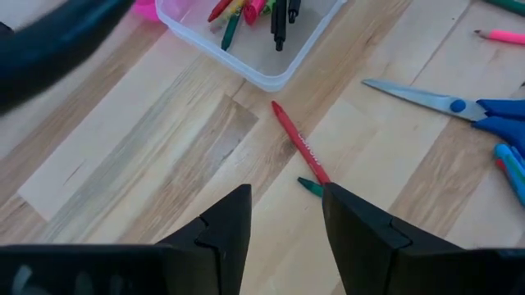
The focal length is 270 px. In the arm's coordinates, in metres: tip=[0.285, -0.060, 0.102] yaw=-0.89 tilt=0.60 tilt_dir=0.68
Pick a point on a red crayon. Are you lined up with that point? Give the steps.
Red crayon: pixel (303, 149)
Spot straight below the gripper: (277, 206)
Gap right in the picture ≈ 0.022 m
Gap up in the picture ≈ 0.046 m
Picture right, in the arm's axes = (cos(yaw), sin(yaw)) = (cos(-0.89), sin(-0.89)) = (0.629, -0.777)
Picture up, in the arm's axes = (-sin(yaw), cos(yaw)) = (0.777, 0.629)
Move = gap right * picture right + gap up * picture up = 0.022 * (0.629, -0.777) + 0.046 * (0.777, 0.629) = (0.050, 0.012) m
Target = tip + move = (0.285, -0.060) + (0.050, 0.012) = (0.335, -0.048) m
Length of the move = sqrt(0.050^2 + 0.012^2) = 0.051 m
Lined up (within 0.02 m)? 0.051 >= 0.02, so no
